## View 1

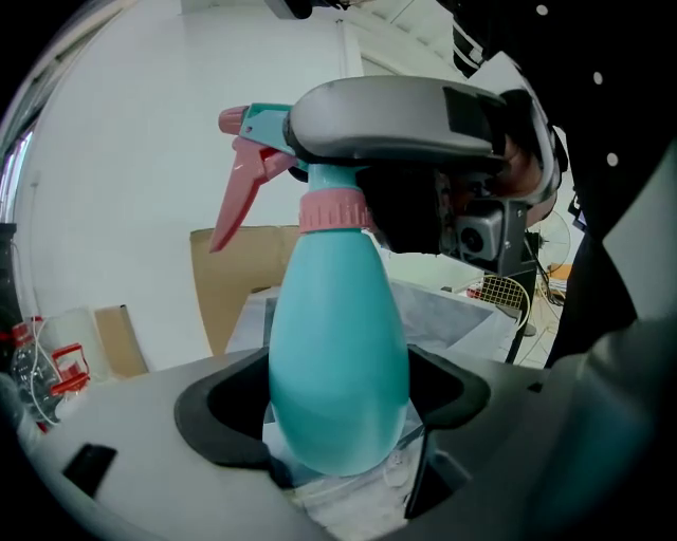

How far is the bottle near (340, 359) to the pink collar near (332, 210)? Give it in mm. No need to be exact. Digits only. 66
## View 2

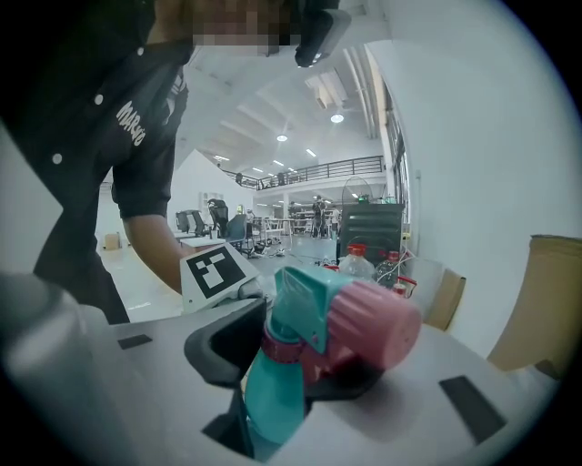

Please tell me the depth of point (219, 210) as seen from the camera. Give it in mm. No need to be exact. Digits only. 2632
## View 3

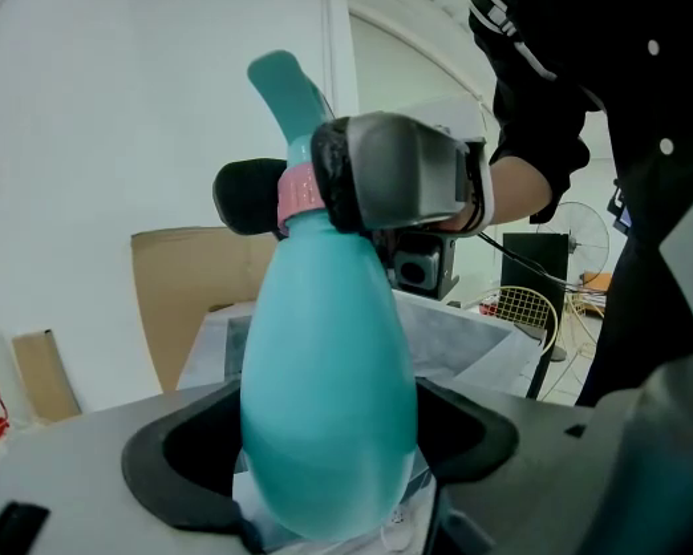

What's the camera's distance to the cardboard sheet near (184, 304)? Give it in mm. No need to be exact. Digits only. 432
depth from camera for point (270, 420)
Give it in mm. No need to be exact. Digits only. 66
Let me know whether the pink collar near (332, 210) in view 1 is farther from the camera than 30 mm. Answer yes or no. yes
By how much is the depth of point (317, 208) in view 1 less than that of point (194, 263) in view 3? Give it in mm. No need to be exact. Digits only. 358
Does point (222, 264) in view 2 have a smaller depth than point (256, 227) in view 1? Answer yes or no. yes
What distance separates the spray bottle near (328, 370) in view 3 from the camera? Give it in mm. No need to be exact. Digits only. 67
